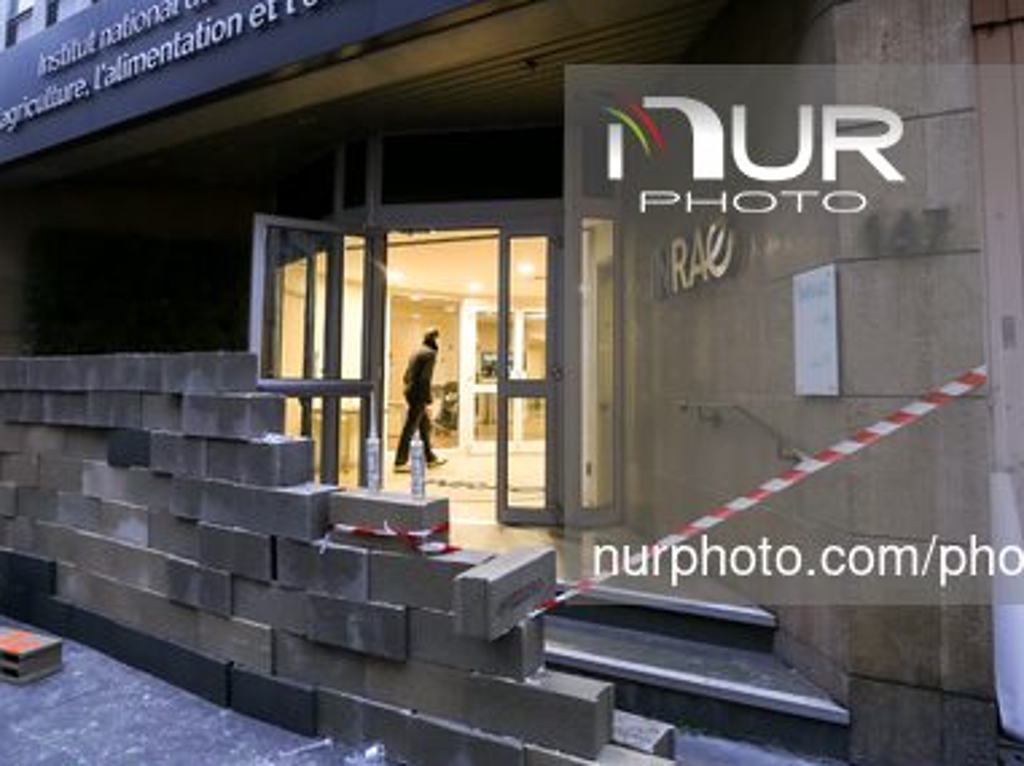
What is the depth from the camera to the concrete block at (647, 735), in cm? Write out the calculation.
Edges: (612, 727), (676, 743)
Physical size across the line of sight ≈ 25.8 cm
Size in pixels = √((676 − 612)² + (743 − 727)²) = 66 px
Focal length ≈ 770 px
Depth = focal length × physical size / size in pixels = 770 × 25.8 / 66 = 301.0 cm
